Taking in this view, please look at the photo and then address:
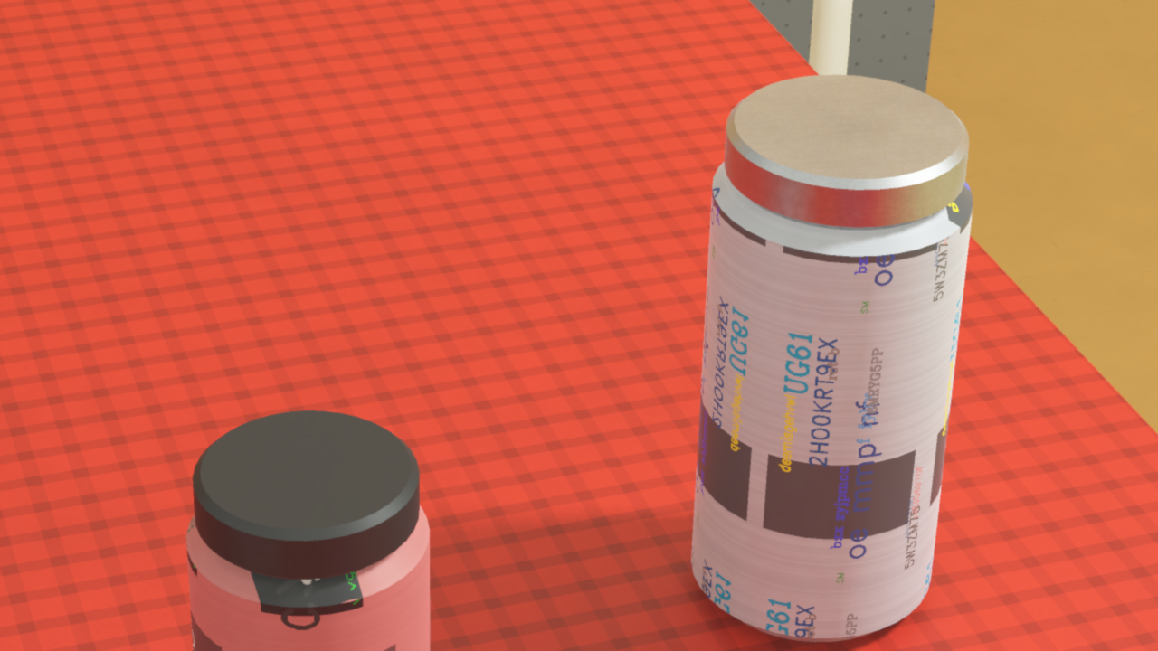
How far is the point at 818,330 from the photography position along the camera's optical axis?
72.2 centimetres

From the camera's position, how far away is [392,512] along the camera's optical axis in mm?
669

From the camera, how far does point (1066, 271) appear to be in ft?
7.153

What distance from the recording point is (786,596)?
0.768m

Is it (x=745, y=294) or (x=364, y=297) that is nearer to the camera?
(x=745, y=294)

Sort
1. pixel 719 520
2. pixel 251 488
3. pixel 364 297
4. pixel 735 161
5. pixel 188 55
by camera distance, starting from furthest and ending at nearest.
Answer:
1. pixel 188 55
2. pixel 364 297
3. pixel 719 520
4. pixel 735 161
5. pixel 251 488

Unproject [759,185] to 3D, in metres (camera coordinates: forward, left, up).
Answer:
(0.714, -0.047, 0.036)

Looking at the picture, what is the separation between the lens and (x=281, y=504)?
66.8cm

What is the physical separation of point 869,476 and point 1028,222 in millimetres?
1532

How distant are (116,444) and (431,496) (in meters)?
0.103

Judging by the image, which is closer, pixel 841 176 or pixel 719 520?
pixel 841 176

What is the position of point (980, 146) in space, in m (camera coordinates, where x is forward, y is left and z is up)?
(2.361, -0.344, 0.154)

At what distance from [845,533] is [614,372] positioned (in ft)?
0.538

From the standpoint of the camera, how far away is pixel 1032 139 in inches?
93.45

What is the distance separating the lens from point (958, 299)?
74.1 centimetres

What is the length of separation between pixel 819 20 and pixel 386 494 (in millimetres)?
1366

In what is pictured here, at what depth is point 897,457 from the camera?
0.748 meters
